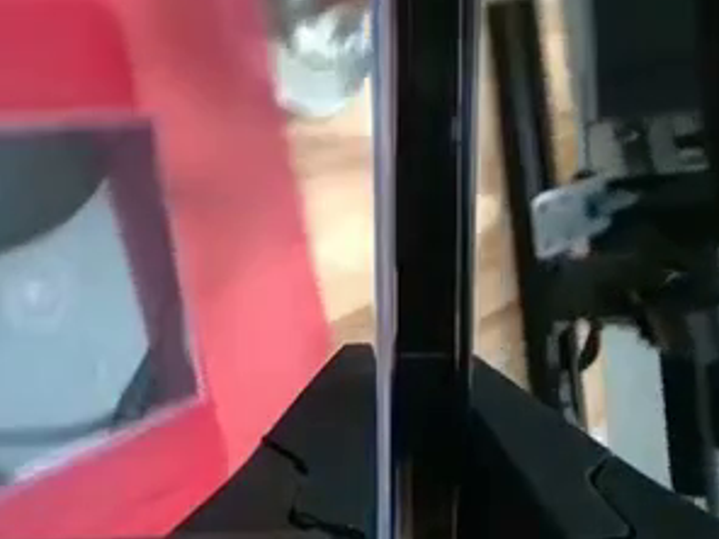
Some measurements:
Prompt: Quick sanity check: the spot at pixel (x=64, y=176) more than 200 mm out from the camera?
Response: yep

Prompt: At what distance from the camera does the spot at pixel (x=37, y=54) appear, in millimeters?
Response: Around 289 mm.

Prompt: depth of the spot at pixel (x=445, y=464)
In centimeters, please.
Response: Maybe 8.6 cm.

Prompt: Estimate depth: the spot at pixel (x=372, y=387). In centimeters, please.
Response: The depth is 9.2 cm.

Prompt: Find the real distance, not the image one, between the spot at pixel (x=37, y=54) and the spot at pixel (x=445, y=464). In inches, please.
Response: They're about 10.3 in apart.

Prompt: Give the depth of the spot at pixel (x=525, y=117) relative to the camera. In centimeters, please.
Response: I'd say 63.8 cm.

